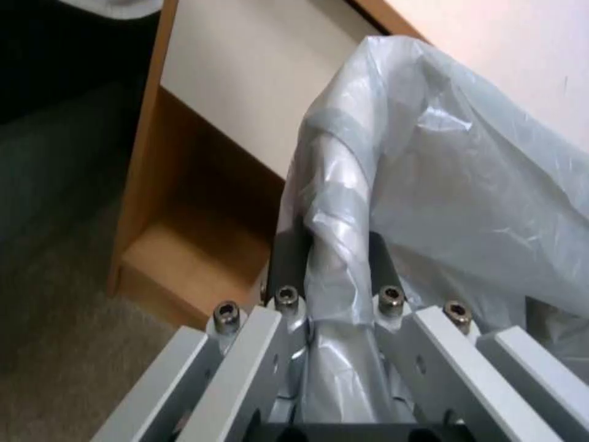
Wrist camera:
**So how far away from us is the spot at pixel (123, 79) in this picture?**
18.3 in

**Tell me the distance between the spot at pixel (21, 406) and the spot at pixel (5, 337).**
2.8 in

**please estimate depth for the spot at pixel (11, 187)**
14.4 in

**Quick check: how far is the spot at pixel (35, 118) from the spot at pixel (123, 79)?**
5.5 in

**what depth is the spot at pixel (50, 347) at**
14.9 in

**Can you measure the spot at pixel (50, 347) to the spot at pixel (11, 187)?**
6.2 in

